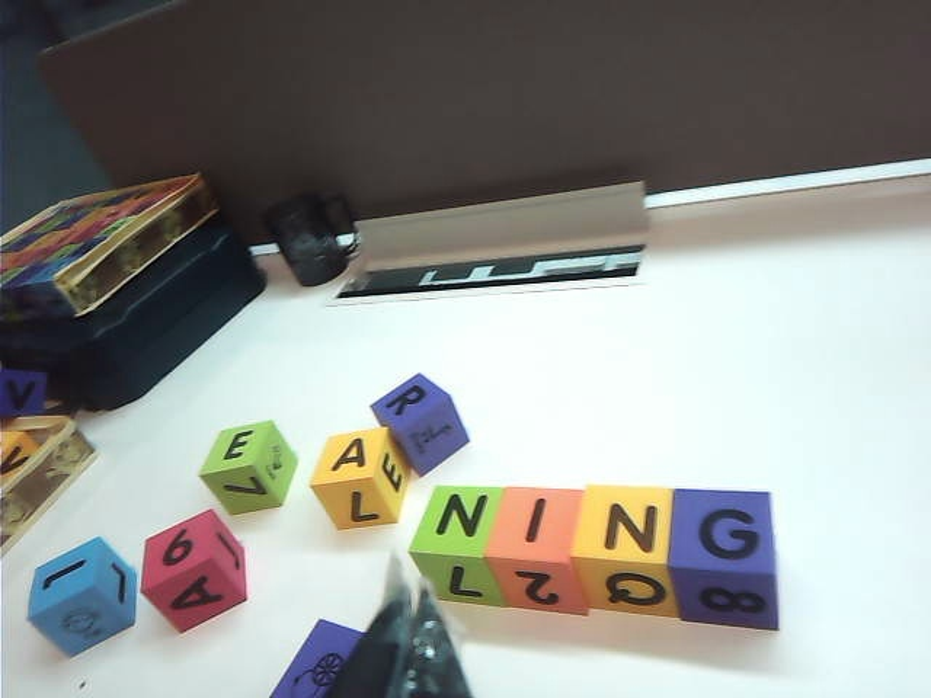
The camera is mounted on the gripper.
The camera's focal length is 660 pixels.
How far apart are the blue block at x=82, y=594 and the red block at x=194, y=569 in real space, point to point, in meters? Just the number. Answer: 0.091
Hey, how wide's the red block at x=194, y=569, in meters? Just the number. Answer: 0.077
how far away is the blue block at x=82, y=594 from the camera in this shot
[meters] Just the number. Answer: 0.476
